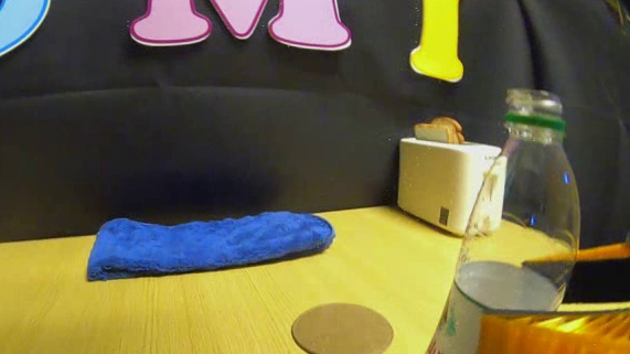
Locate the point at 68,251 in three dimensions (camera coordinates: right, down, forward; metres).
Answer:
(-0.367, 0.127, 0.422)

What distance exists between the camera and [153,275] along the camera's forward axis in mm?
388

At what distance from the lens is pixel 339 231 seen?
57.8 centimetres

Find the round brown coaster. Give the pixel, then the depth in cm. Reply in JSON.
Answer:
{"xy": [342, 332], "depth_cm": 29.4}

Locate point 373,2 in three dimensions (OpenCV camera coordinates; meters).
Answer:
(0.151, -0.367, 0.595)

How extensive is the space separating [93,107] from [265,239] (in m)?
0.332

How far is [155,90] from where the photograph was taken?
0.463 meters

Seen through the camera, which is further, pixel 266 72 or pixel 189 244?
pixel 266 72

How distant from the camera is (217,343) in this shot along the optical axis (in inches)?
10.35

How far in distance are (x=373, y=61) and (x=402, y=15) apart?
0.149m

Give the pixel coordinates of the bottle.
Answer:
[514,189]

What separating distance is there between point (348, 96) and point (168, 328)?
50.2 centimetres

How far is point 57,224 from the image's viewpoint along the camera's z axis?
44.6 cm

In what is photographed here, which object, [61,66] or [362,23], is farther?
[362,23]

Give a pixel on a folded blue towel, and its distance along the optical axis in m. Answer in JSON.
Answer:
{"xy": [211, 244], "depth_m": 0.466}

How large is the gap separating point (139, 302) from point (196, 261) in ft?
0.346

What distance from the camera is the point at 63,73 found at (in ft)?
1.276

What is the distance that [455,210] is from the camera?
570 mm

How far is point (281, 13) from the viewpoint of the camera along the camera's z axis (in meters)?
0.515

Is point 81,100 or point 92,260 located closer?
point 92,260
